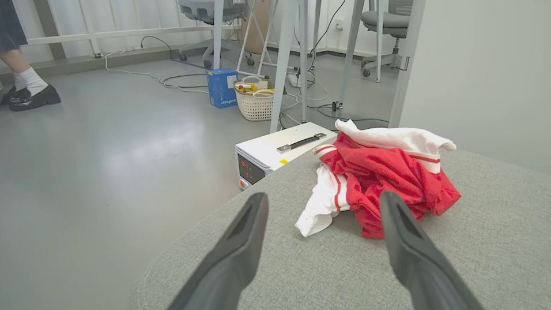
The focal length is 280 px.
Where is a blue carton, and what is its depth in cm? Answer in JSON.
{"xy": [222, 88], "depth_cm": 158.7}
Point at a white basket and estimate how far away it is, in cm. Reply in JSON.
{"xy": [255, 104], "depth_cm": 143.4}
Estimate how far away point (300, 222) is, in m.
0.287
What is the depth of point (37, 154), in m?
1.168
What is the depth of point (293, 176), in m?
0.408
